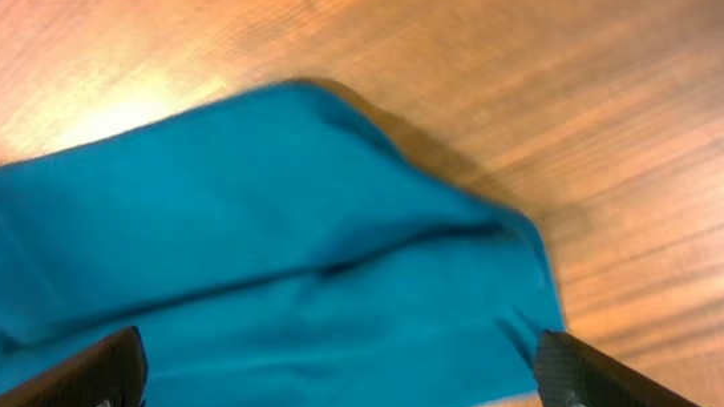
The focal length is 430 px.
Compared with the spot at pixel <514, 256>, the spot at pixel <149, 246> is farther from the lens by 3 inches.
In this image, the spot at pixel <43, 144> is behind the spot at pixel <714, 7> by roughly 5 inches.
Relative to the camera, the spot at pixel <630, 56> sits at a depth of 8 inches.
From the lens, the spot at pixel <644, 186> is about 9 inches away.
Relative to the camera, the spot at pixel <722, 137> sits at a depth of 8 inches.
